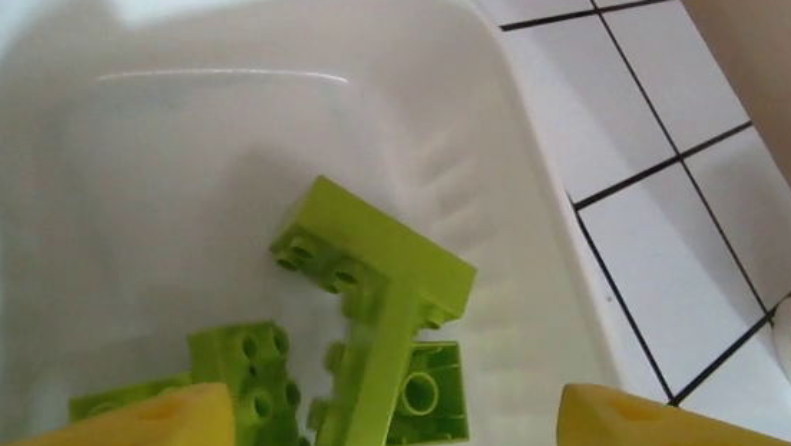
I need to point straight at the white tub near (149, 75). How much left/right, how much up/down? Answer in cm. 8.3 left, then 2.5 up
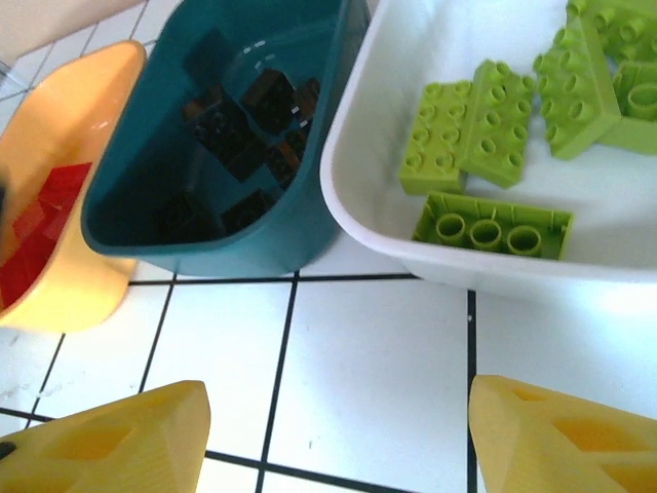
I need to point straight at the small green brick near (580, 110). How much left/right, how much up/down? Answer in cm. 11.2 right, then 4.8 up
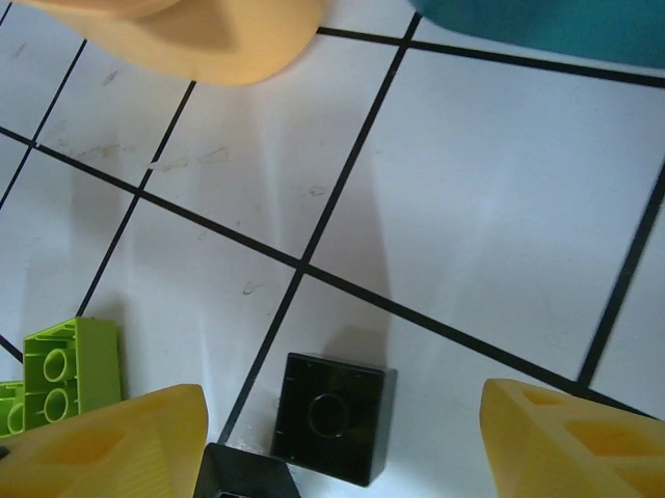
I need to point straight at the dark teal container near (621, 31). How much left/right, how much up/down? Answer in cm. 9.1 right, then 7.8 up
